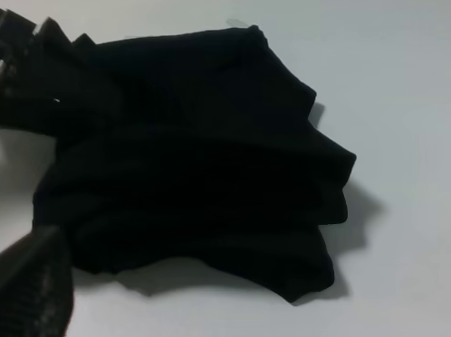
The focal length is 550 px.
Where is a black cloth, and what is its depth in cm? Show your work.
Location: (215, 172)
Edges: (86, 136), (348, 175)
Size in pixels = √((348 − 86)² + (175 − 136)²) = 265 px
Physical size ≈ 17.9 cm
Distance = focal length × physical size ÷ size in pixels = 550 × 17.9 ÷ 265 = 37.2 cm
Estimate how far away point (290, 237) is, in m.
0.380
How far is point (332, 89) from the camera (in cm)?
51.8
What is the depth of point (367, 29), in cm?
59.0
